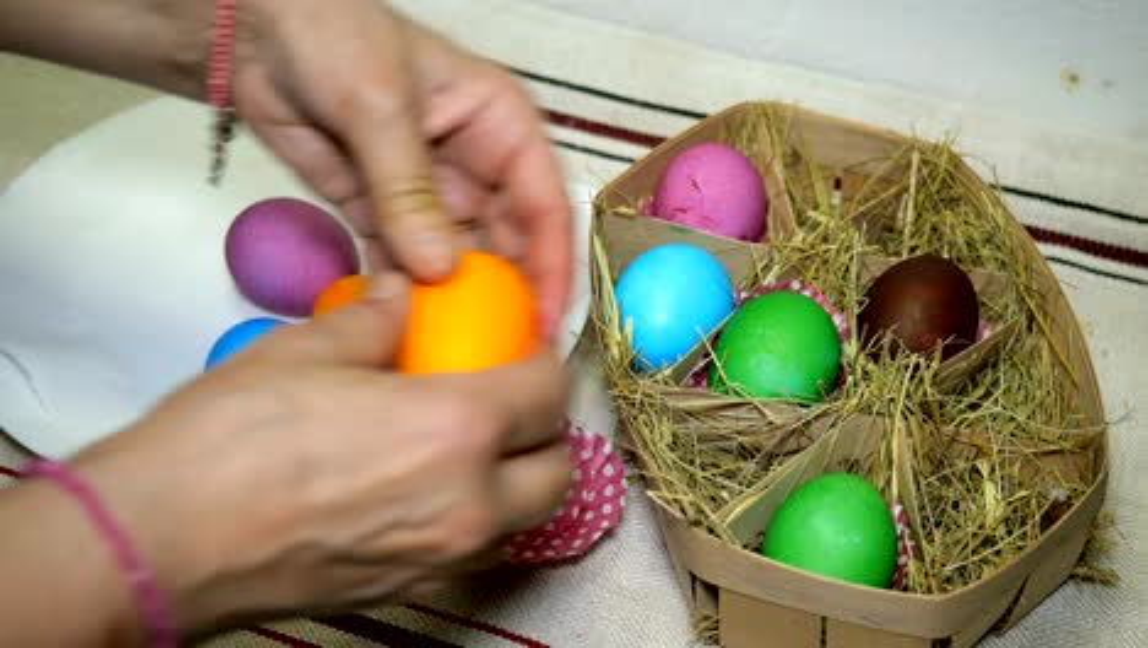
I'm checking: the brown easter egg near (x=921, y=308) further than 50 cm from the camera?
yes

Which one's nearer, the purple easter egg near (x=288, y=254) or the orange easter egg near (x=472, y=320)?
the orange easter egg

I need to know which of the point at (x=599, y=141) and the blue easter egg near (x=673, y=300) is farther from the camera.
the point at (x=599, y=141)

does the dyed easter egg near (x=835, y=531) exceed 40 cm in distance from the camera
yes

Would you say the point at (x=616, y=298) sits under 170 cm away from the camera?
yes

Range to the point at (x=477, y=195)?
75.9 cm

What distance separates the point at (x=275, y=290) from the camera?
83.9 cm

